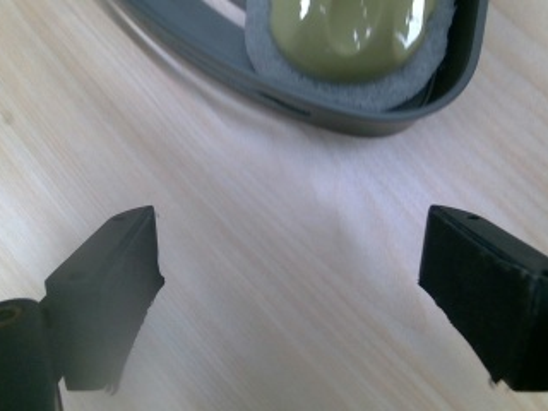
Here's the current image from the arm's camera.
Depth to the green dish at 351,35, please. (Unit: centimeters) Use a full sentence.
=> Measured from the camera, the green dish at 351,35 is 12.9 cm away.
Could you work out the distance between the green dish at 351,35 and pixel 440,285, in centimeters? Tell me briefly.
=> Straight-line distance, the green dish at 351,35 to pixel 440,285: 8.7 cm.
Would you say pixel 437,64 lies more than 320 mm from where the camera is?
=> no
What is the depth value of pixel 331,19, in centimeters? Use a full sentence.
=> From the lens, pixel 331,19 is about 12.9 cm away.
